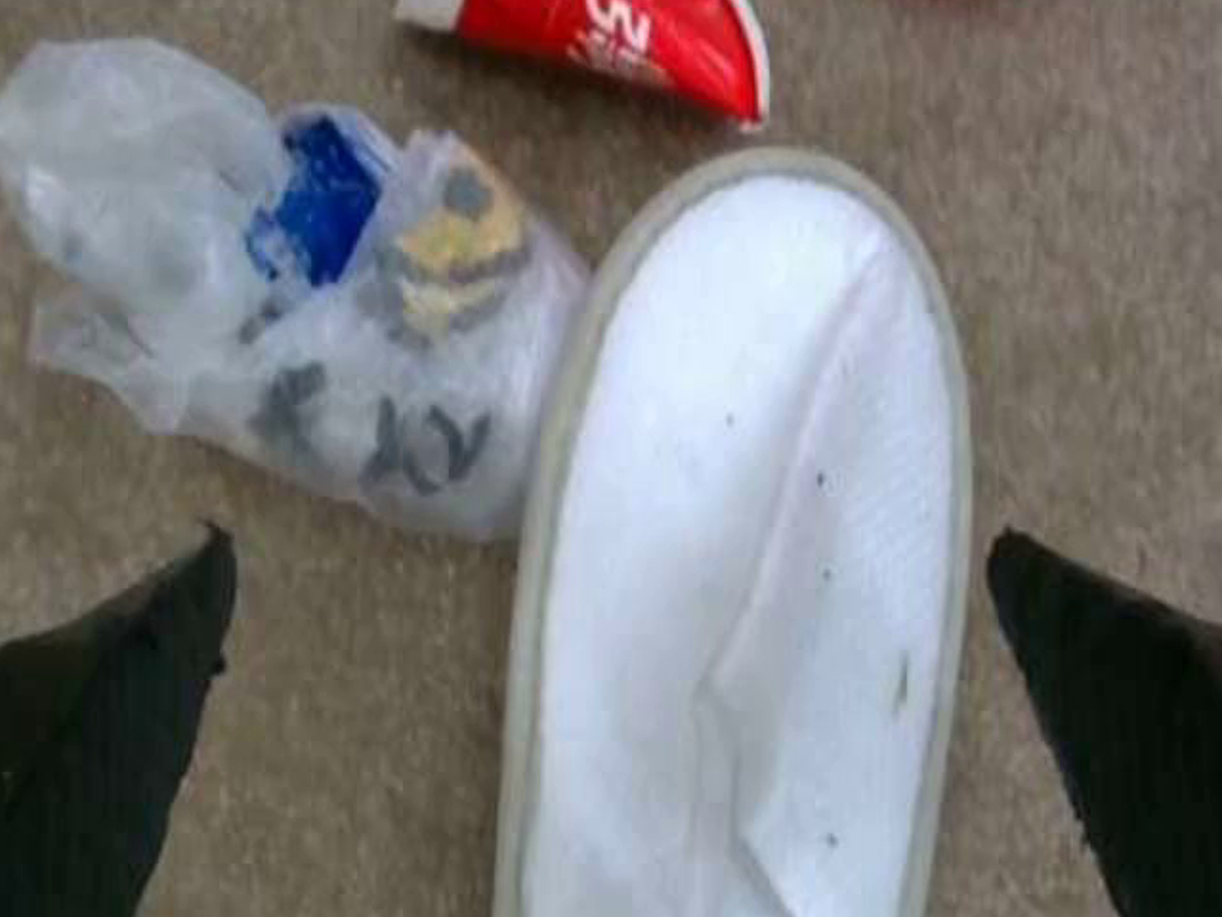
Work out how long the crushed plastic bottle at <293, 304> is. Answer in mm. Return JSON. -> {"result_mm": 135}
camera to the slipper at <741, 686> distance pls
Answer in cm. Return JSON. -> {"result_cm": 20}
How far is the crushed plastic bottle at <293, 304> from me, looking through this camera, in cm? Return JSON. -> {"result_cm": 22}
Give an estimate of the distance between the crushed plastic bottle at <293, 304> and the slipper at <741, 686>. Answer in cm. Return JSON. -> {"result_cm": 12}
